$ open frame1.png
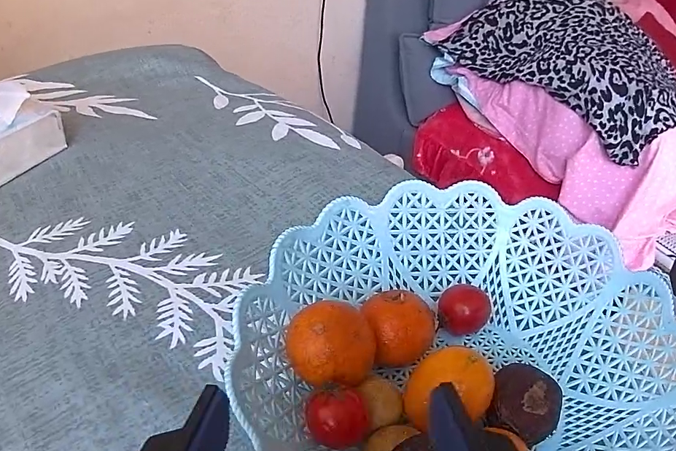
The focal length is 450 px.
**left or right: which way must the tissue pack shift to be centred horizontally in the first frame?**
Right

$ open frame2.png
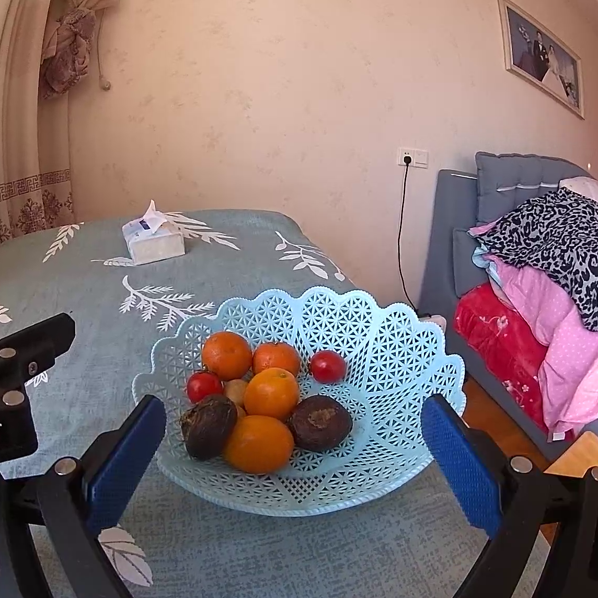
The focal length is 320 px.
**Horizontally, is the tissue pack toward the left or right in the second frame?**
Left

